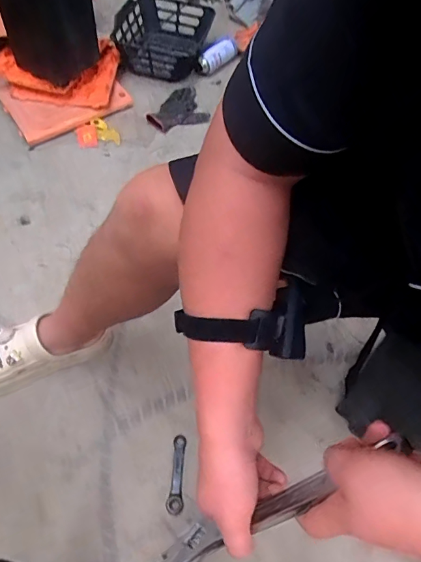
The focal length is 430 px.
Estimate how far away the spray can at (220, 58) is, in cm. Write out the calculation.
Endpoints: (197, 69), (235, 43)
Physical size ≈ 15.2 cm
Apparent size = √((235 - 197)² + (69 - 43)²) = 46 px
Distance from the camera = focal length · physical size / apparent size = 430 · 15.2 / 46 = 142.1 cm
